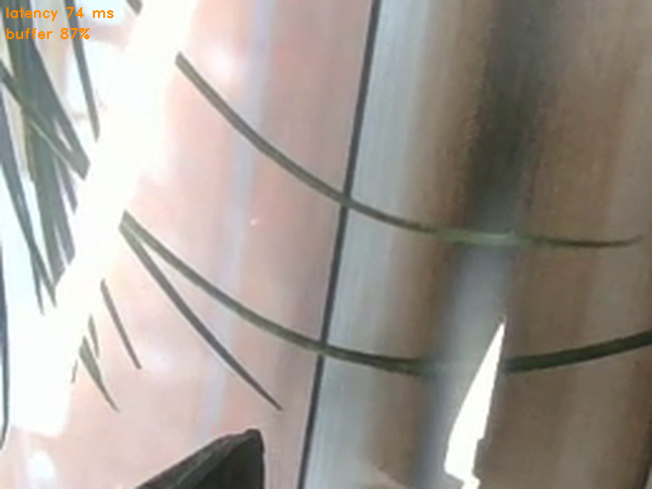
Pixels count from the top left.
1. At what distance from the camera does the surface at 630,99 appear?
137 millimetres.
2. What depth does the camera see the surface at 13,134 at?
169 millimetres.
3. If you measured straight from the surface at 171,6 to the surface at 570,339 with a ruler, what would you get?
70 millimetres.
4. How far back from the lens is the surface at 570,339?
146 millimetres.
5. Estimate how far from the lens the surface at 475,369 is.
152 millimetres.
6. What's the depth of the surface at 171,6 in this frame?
156 millimetres.
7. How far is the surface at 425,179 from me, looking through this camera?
148 millimetres.
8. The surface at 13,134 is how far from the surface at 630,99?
89 millimetres.
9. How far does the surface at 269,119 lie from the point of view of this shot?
154 millimetres.
